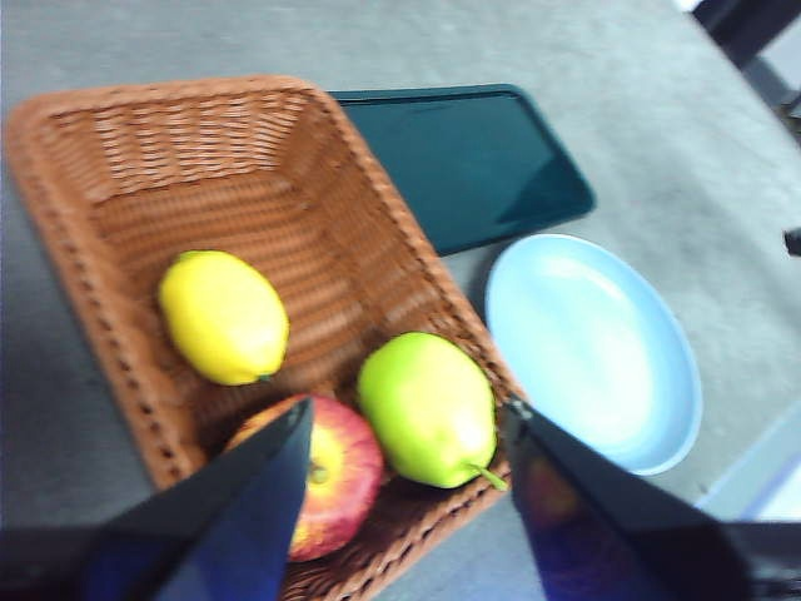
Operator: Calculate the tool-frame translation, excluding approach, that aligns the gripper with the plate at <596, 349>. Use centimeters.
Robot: right: 15 cm, then down: 13 cm
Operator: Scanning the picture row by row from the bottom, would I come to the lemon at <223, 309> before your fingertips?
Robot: no
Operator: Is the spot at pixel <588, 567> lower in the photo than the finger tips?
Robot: yes
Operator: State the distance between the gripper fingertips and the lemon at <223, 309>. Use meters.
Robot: approx. 0.17 m
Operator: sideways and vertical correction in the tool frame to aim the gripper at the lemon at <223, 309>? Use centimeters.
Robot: left: 9 cm, then down: 3 cm
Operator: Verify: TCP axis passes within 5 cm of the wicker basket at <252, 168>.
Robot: no
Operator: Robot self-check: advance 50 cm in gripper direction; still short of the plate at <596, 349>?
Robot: no
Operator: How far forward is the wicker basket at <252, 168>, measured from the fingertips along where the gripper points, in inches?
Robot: approx. 11 in
